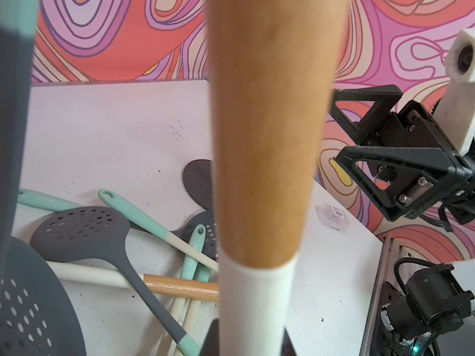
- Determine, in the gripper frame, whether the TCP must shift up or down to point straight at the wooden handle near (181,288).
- Down
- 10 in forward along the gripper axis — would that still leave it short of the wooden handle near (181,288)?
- No
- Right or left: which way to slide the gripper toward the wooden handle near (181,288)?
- Left
